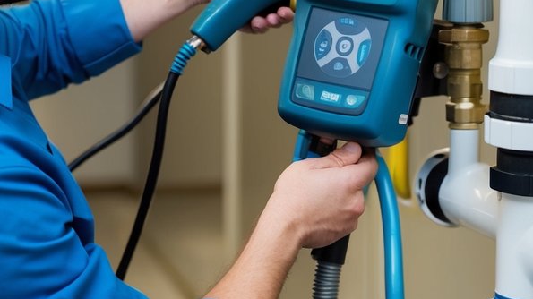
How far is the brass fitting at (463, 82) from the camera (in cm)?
89.6
